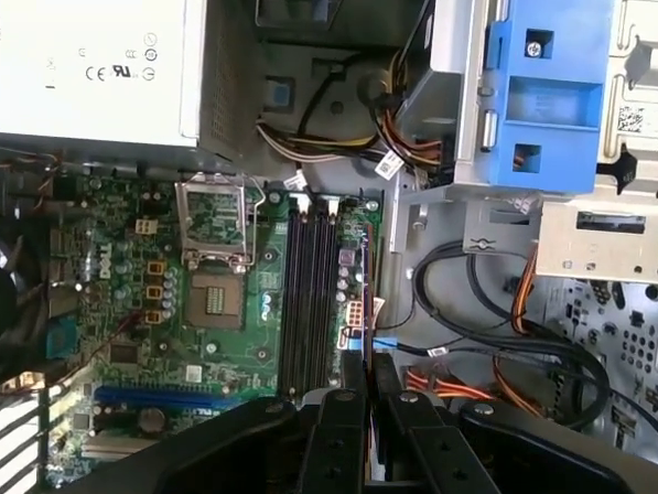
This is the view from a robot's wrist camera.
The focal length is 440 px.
Find the distance between the grey power supply @ (x=82, y=55) and the camera. No need to be exact. Use a full sentence. Answer "null" if you can't see it.
As far as I can tell, the grey power supply @ (x=82, y=55) is 18 centimetres from the camera.
Which has the larger depth value, the green motherboard @ (x=117, y=341) or the point at (x=639, y=153)? Use a full sentence. Answer "null" if you can't see it.
Comparing how far the green motherboard @ (x=117, y=341) and the point at (x=639, y=153) are from the camera, the farther is the green motherboard @ (x=117, y=341).
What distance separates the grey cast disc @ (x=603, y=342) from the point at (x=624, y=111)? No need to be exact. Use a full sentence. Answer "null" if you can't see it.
null
Can you tell me which is farther away, the point at (x=642, y=421) or the point at (x=68, y=49)? Use a full sentence.
As for the point at (x=642, y=421) and the point at (x=68, y=49), the farther away is the point at (x=642, y=421).
The point at (x=104, y=71) — depth? No need to be exact. Use a full sentence.
As far as I can tell, the point at (x=104, y=71) is 18 centimetres from the camera.
